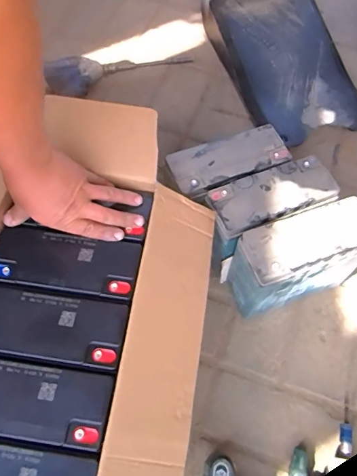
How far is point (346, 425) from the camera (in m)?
0.56
